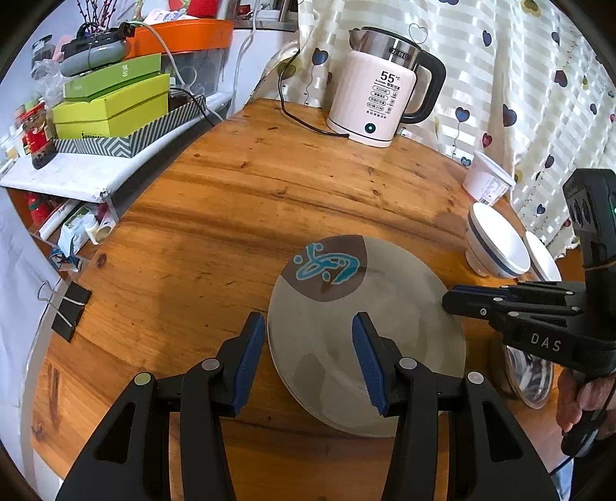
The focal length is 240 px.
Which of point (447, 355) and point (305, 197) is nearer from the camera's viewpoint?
point (447, 355)

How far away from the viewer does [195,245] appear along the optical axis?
0.627 feet

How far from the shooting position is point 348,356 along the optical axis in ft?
0.44

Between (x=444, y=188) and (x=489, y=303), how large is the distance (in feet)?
1.11

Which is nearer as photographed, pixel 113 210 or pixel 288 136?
pixel 113 210

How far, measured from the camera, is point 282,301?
0.14 metres

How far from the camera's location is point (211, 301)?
0.540 feet

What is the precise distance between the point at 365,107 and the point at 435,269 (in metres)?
0.31

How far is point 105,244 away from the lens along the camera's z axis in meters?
0.17

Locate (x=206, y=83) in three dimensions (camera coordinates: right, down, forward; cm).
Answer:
(-25.1, -44.1, 43.6)

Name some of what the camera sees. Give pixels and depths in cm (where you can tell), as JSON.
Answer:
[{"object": "white bowl", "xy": [497, 246]}, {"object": "binder clip", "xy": [69, 308]}, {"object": "round wooden table", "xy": [231, 216], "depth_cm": 22.1}, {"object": "white tub", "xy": [487, 181], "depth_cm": 35.3}, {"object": "grey-green plate", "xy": [389, 308], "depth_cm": 16.6}, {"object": "white electric kettle", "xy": [374, 100], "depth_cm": 34.3}]

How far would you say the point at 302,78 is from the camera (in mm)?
469

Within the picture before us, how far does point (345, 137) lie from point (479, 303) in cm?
39.0

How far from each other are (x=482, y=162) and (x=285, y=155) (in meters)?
0.39

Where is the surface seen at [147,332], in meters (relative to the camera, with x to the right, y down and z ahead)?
(-0.115, 0.053, 0.137)

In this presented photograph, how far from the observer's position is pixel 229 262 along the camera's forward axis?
18.9 centimetres

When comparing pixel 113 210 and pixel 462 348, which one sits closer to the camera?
pixel 462 348

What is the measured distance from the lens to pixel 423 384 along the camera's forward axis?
0.211 ft
